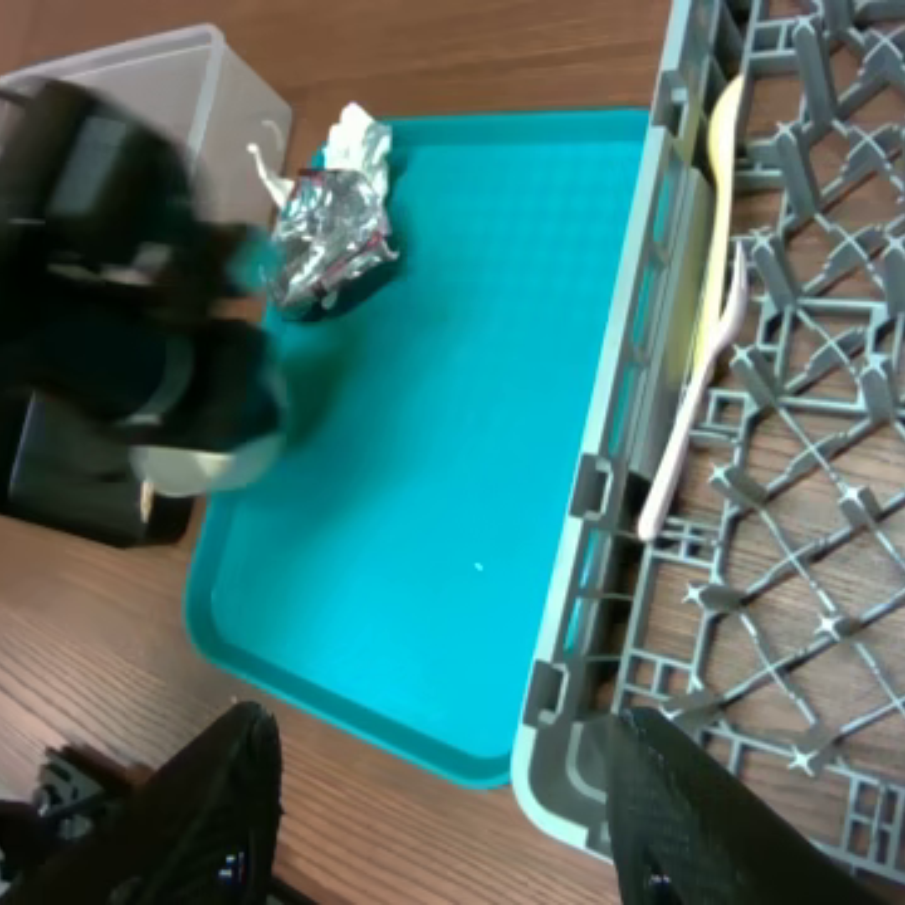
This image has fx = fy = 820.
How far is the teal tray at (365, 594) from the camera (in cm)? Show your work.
Actual size ≈ 41.5 cm
Opposite edges: (338, 726), (472, 117)
Size in pixels = √((472 - 338)² + (726 - 117)²) = 624 px
Distance = focal length × actual size / size in pixels = 820 × 41.5 / 624 = 54.5 cm
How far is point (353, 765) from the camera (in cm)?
51.7
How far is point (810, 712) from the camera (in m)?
0.382
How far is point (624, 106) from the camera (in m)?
0.515
